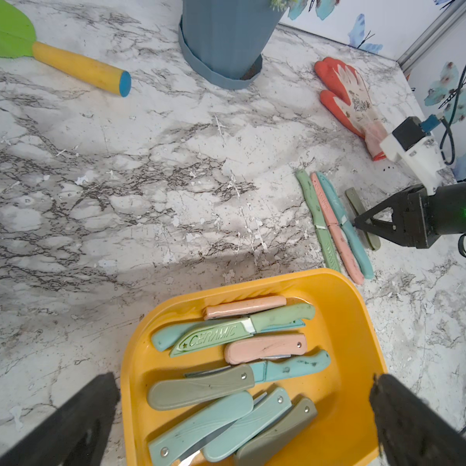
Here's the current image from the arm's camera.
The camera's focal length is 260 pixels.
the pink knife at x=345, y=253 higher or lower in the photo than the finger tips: Higher.
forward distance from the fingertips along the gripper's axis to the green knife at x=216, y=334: 128 millimetres.
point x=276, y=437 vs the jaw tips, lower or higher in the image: Lower.
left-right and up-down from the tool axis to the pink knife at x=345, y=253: Right: 155 millimetres / down: 103 millimetres.
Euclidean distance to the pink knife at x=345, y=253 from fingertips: 325 millimetres.
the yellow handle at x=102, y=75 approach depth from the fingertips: 272 millimetres.
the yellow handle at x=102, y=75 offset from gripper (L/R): Left: 152 millimetres.
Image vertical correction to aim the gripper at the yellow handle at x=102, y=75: Up.
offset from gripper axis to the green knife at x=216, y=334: Left: 23 millimetres / down: 109 millimetres.
